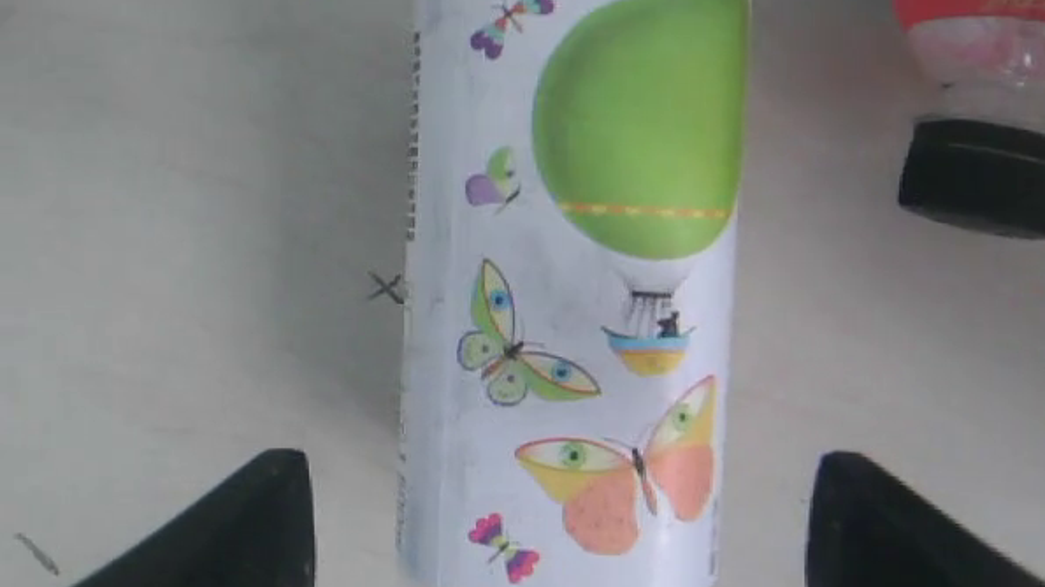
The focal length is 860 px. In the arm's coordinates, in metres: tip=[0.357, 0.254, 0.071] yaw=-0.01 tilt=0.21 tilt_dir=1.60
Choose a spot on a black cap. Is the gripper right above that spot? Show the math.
Black cap: at (977, 174)
Where the gripper would land: (566, 453)
Error right in the picture: about 0.076 m
Error up in the picture: about 0.047 m
Picture right, in the arm's axes = (cos(yaw), sin(yaw)) = (cos(-0.01), sin(-0.01)) = (1.000, -0.010)
Picture up, in the arm's axes = (-sin(yaw), cos(yaw)) = (0.010, 1.000)
Move = error right * picture right + error up * picture up = 0.076 * (1.000, -0.010) + 0.047 * (0.010, 1.000) = (0.076, 0.046) m
Target = tip + move = (0.357, 0.254) + (0.076, 0.046) = (0.433, 0.300) m
Distance to move = sqrt(0.076^2 + 0.046^2) = 0.089 m
Lined up (within 0.02 m)? 0.089 >= 0.02, so no
